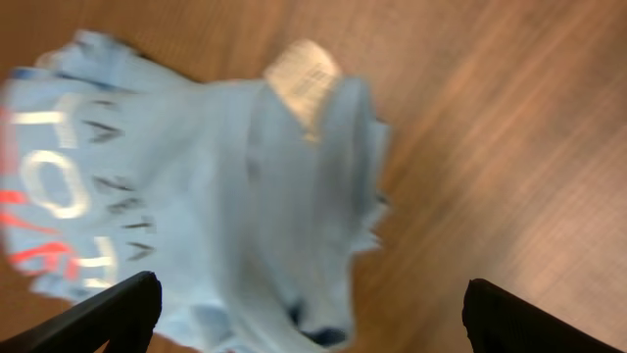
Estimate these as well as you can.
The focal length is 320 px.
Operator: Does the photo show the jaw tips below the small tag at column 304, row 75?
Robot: yes
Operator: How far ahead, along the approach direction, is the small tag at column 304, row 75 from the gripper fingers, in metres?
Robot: 0.123 m
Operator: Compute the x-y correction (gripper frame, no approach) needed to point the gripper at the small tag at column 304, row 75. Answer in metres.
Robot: 0.006 m left, then 0.044 m up
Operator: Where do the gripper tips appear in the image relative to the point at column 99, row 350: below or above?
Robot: above
